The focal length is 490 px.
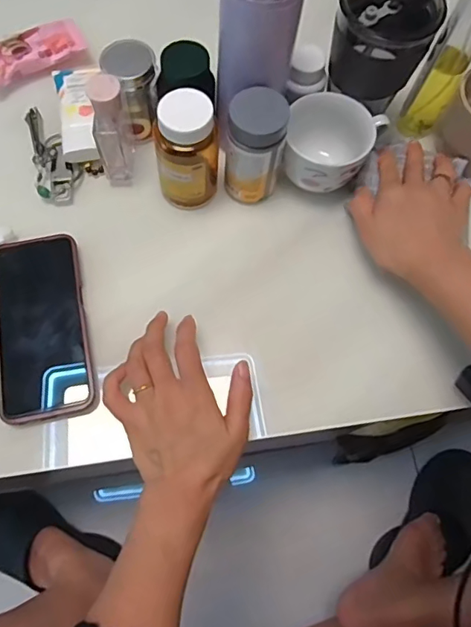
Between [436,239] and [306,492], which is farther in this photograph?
[306,492]

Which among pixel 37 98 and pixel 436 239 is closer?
pixel 436 239

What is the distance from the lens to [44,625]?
1.758 ft

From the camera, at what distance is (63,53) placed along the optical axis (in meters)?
0.518

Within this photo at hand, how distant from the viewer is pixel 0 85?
19.79 inches

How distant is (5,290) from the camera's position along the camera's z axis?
0.433 m

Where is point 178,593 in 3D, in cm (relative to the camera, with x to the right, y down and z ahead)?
(-4.0, 18.7, 34.5)

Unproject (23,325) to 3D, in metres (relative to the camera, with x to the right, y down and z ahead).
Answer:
(-0.187, 0.010, 0.425)

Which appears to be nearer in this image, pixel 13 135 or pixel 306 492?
pixel 13 135

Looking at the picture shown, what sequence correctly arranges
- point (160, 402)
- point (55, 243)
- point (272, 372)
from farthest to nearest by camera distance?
point (272, 372)
point (55, 243)
point (160, 402)

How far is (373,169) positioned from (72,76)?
0.339 metres

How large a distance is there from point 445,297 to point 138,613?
308 mm

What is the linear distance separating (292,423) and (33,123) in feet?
1.477

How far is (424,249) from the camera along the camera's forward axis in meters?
0.405

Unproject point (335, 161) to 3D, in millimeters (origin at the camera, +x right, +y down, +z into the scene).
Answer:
(99, -154, 490)

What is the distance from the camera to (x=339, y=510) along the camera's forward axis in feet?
2.762

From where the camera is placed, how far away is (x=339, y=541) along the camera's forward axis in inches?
32.55

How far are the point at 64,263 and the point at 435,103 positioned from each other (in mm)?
395

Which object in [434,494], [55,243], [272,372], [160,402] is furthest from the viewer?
[434,494]

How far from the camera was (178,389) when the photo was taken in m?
0.385

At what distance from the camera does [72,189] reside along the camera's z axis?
1.592ft

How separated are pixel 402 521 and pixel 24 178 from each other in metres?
0.731

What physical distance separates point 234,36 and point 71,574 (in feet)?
2.145
